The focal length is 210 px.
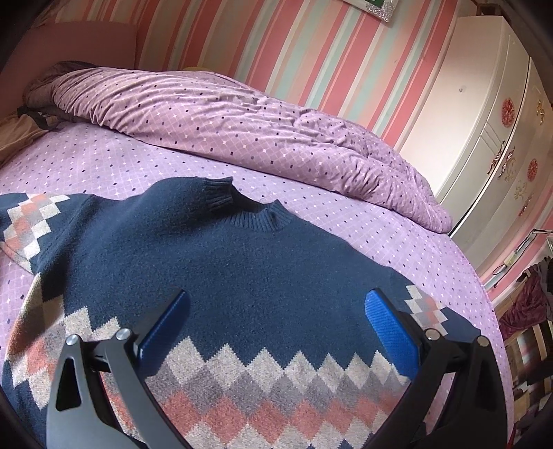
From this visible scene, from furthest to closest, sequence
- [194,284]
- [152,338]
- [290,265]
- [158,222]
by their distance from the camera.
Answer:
[290,265], [158,222], [194,284], [152,338]

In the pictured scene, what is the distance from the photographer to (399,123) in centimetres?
127.6

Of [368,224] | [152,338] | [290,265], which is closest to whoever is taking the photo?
[152,338]

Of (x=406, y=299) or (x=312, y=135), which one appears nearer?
(x=406, y=299)

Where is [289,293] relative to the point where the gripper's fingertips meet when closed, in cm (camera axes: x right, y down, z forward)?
(1.6, 5.4, 15.5)

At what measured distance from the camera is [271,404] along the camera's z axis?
0.534ft

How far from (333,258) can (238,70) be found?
1.38 m

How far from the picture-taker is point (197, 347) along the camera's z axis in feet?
0.62

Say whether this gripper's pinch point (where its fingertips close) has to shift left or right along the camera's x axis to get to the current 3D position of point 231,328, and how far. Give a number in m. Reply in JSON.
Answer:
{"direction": "left", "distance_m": 0.053}

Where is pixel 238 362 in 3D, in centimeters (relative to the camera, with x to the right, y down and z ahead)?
(-4.1, 14.5, 19.4)

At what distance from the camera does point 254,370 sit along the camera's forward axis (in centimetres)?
19.2

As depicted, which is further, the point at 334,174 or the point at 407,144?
the point at 407,144

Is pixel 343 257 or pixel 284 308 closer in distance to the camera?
pixel 284 308

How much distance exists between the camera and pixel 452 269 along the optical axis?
543 mm

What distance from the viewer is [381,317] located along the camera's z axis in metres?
0.09

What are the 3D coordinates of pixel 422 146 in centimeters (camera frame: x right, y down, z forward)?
(99.9, -55.1, 113.8)

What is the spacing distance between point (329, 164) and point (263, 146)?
0.622 ft

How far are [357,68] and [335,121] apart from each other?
801 mm

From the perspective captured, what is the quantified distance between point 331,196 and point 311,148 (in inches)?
5.90

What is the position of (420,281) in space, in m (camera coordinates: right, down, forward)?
(0.353, 0.134, 0.430)

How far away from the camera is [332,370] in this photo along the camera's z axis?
218 mm

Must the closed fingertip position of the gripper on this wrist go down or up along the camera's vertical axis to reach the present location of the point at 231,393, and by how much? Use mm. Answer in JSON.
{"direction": "down", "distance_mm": 130}

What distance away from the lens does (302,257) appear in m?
0.34

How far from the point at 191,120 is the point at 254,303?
0.47 meters

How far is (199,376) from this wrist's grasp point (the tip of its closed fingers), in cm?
14.2

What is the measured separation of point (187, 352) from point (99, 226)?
22.7 cm

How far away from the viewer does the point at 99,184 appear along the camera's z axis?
0.32 meters
